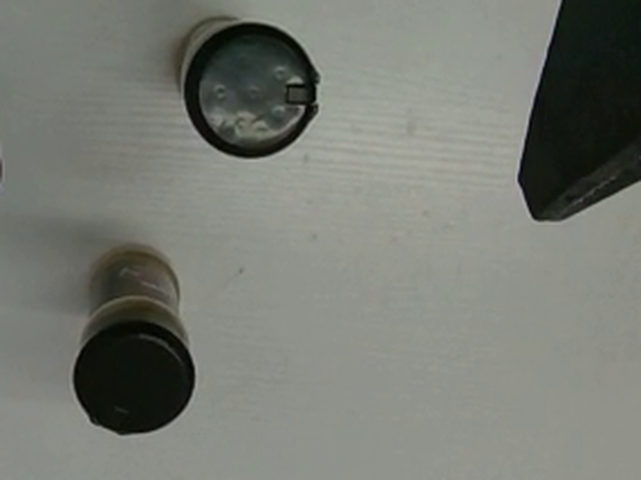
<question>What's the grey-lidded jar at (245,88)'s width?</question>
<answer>about 4 cm</answer>
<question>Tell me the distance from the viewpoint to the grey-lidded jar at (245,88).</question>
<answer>about 27 cm</answer>
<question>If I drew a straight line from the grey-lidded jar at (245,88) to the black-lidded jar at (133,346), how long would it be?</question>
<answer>about 9 cm</answer>
